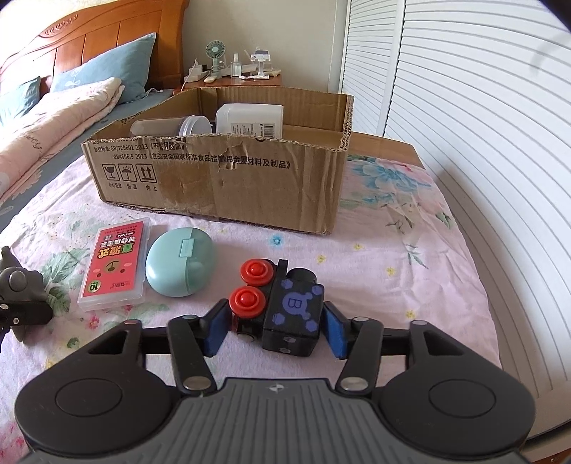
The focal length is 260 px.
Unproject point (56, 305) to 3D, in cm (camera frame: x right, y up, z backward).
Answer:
(-17.7, -4.9, -15.6)

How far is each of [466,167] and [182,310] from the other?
459 mm

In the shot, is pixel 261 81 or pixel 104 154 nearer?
pixel 104 154

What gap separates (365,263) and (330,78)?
144.2 cm

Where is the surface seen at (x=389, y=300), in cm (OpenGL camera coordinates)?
(7.9, -3.9, -17.0)

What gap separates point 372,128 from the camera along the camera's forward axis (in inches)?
32.69

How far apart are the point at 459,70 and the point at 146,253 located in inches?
21.55

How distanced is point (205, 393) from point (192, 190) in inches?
7.29

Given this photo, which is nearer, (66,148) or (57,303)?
(57,303)

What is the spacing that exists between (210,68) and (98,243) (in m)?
1.347

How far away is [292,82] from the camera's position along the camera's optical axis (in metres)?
1.294

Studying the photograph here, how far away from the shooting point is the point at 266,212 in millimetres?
207

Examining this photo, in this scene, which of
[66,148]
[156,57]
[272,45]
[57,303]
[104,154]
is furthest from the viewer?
[272,45]

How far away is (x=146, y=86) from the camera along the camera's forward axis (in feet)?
3.461

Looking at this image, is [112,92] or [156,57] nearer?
[112,92]

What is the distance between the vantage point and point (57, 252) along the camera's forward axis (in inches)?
7.74

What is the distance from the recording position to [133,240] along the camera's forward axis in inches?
7.74

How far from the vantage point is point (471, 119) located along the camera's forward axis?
0.316 meters

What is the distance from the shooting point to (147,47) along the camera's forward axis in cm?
90.1

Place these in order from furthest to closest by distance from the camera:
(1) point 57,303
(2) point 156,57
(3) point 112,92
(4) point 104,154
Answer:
1. (2) point 156,57
2. (3) point 112,92
3. (4) point 104,154
4. (1) point 57,303

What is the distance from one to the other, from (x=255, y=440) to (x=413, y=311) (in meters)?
0.159

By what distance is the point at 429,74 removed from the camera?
0.409 m

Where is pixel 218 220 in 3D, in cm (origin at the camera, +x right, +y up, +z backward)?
(-5.0, 2.1, -22.8)
